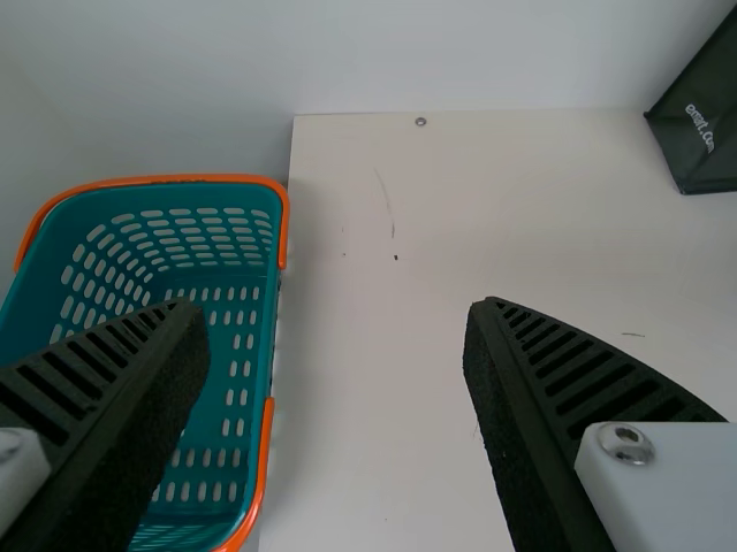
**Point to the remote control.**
Not in frame

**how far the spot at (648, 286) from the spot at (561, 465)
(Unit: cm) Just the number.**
48.8

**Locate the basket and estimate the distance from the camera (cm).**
(150, 229), 56.1 centimetres

